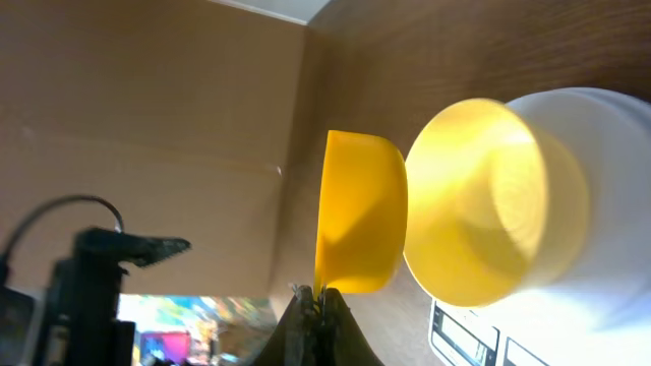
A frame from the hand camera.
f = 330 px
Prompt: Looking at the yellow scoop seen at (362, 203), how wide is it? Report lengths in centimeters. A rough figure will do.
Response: Approximately 3 centimeters.

